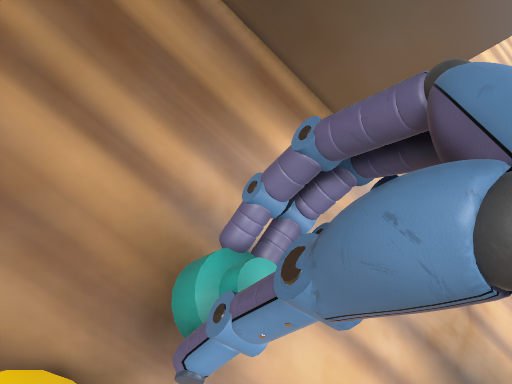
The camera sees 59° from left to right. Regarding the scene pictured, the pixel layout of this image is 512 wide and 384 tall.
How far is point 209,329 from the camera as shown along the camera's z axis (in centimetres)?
15.0

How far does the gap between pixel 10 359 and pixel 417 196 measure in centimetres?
14.2

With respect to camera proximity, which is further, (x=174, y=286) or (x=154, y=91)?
(x=154, y=91)

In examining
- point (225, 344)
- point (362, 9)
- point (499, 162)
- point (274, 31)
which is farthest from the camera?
point (274, 31)

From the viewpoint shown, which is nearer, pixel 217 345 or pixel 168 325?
pixel 217 345

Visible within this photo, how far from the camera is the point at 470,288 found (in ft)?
0.278

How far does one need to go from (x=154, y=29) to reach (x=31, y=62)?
6.9cm

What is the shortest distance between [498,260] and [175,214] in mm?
153

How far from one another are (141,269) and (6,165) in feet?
0.216

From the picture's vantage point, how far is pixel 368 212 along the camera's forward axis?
0.321 ft

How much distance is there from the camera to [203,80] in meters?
0.247

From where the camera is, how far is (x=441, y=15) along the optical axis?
0.236 metres

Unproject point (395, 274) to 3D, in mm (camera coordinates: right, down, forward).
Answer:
(28, 17, 92)

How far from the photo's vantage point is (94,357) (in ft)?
0.555

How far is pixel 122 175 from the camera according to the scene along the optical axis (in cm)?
20.0

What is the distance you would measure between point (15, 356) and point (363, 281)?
124 mm

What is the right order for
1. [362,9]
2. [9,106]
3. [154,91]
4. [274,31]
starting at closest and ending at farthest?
[9,106], [154,91], [362,9], [274,31]

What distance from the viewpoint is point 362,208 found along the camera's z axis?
10.0 cm

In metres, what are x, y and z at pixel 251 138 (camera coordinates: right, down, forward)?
(-0.003, -0.030, 0.255)

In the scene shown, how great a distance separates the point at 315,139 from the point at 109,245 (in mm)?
94

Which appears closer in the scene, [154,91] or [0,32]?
[0,32]

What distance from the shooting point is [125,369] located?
0.174m

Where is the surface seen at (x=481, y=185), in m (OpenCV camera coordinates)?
(0.041, -0.001, 0.082)
